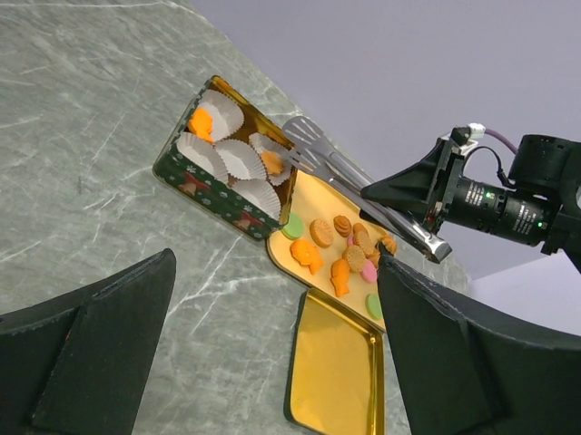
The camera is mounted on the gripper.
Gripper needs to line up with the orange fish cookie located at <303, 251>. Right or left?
right
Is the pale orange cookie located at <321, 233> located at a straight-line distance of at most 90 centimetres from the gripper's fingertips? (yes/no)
yes
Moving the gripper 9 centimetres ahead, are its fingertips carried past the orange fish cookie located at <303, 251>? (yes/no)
no
